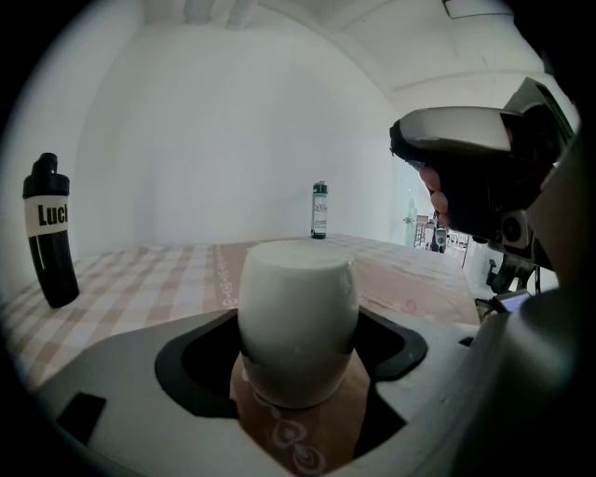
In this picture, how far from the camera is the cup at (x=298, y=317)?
6.6 cm.
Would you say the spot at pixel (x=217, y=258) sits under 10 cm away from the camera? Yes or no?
No.
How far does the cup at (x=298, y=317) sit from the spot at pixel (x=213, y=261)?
30.5 cm.
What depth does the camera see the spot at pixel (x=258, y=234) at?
54.2 cm.
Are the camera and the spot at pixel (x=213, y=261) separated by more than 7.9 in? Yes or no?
Yes.
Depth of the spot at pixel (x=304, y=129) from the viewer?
56.2 cm.
